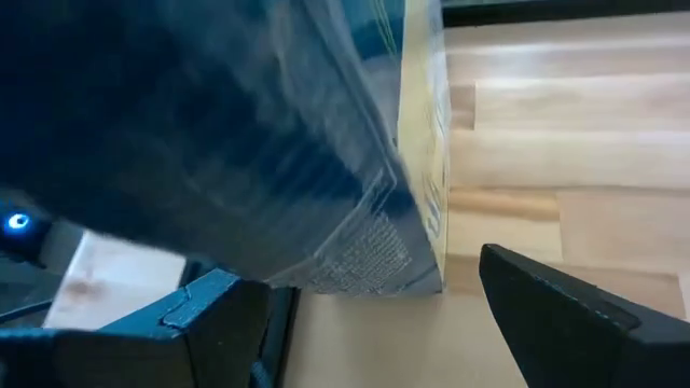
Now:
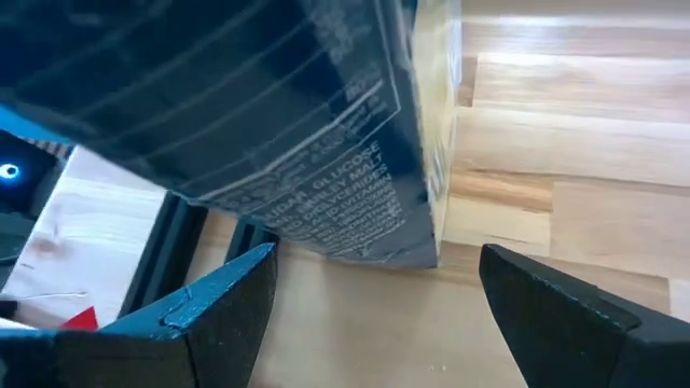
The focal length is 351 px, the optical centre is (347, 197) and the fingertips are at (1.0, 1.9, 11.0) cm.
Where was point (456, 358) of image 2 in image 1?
[468, 368]
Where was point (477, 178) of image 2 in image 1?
[482, 195]
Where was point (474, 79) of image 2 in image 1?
[474, 104]
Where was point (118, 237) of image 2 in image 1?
[149, 278]
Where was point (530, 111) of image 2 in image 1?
[528, 130]
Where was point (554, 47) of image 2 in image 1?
[543, 71]
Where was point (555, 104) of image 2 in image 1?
[551, 121]
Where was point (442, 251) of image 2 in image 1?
[446, 276]
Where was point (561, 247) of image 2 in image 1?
[573, 253]
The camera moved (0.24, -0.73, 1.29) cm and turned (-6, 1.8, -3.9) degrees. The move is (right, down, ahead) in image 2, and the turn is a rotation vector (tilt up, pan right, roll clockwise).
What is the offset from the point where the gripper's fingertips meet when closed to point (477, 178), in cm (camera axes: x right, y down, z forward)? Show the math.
Match in image 1: (482, 195)
Lens distortion: small
Without the rotation = (482, 195) rotated by (6, -1.8, 3.9) degrees = (471, 167)
Shift in y = 167 − 178 = -11 px
Pixels from centre = 167 − 197 = -30 px
Depth = (focal length × move down − pixels from centre × move ahead) / shift = (351 × (-0.73) − (-30) × 1.29) / (-11) = (-256.23 − (-38.7)) / (-11) = -217.53 / (-11) = 19.8 cm
Right of the camera = (x − centre x) × depth / focal length = (477 − 347) × 19.8 / 351 = 7.3 cm
Down from the camera = (y − centre y) × depth / focal length = (178 − 197) × 19.8 / 351 = -1.1 cm
From the fingertips = (right, down, depth) − fingertips = (7.3, -1.1, 19.8) − (1.0, 1.9, 11.0) = (6.3, -3.0, 8.8) cm
If I closed now, would that point be between the fingertips? no
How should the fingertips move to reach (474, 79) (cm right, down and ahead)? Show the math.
Match in image 1: (474, 104)
Lens distortion: small
Without the rotation = (474, 104) rotated by (6, -1.8, 3.9) degrees = (473, 74)
Shift in y = 74 − 79 = -5 px, too small to triangulate
Estimated depth ≈ 23.0 cm
Right of the camera = (x − centre x) × depth / focal length = (474 − 347) × 23.0 / 351 = 8.3 cm
Down from the camera = (y − centre y) × depth / focal length = (79 − 197) × 23.0 / 351 = -7.7 cm
From the fingertips = (right, down, depth) − fingertips = (8.3, -7.7, 23.0) − (1.0, 1.9, 11.0) = (7.3, -9.6, 12.0) cm
If I closed now, would that point be between the fingertips? no
